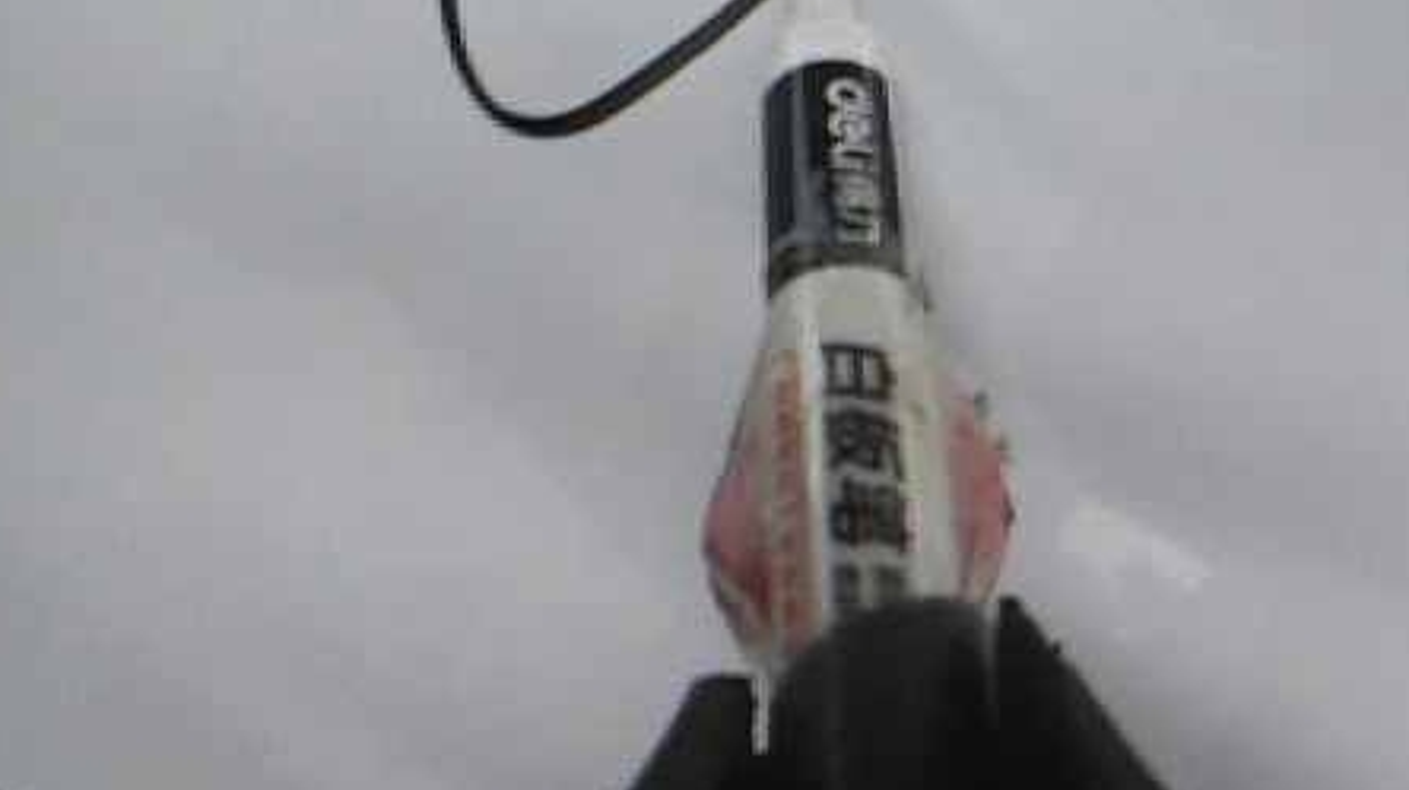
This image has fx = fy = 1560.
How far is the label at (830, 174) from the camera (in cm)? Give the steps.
Physical size ~ 1.3 cm
Edges: (766, 176), (896, 173)
Size in the image = sqrt((896 - 766)**2 + (176 - 173)**2) = 130 px
Depth = focal length * physical size / size in the image = 1560 * 1.3 / 130 = 15.6 cm
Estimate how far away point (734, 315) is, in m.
0.22
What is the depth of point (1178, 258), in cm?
18.7
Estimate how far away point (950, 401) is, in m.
0.14
